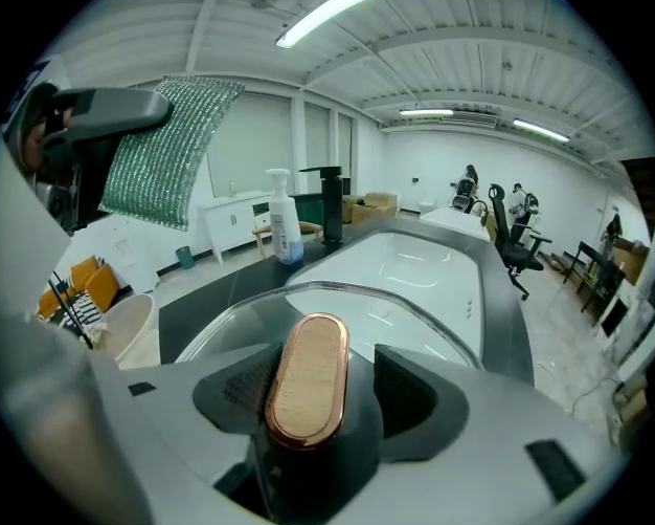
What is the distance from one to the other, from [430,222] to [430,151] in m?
3.773

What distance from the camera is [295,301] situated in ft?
0.717

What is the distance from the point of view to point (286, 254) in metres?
0.287

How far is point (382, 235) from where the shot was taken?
0.496 m

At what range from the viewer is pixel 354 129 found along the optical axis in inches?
134.90

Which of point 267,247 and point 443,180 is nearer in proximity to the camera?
point 267,247

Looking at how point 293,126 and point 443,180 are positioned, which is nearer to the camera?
point 293,126

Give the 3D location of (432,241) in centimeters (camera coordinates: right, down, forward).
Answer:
(32.9, -6.8, 43.9)

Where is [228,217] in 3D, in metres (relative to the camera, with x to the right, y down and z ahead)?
(-1.333, -0.617, 1.900)

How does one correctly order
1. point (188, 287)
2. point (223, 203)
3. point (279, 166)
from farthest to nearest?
point (279, 166)
point (223, 203)
point (188, 287)

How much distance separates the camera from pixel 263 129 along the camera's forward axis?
7.330ft

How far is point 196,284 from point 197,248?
799 mm

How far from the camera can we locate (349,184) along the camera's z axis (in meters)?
4.154

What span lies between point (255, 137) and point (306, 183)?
128.6cm

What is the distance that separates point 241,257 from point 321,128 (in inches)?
126.70

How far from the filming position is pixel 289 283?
0.256 m

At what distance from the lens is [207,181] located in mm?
1881

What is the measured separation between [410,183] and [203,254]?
214.22 inches

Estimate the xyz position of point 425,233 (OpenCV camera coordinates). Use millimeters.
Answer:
(332, -102, 483)

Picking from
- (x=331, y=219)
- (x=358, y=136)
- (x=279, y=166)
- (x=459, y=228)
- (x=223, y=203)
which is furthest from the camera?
(x=358, y=136)

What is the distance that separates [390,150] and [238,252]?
510.0cm

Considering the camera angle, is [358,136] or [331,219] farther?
[358,136]

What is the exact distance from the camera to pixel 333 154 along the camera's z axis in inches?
128.08
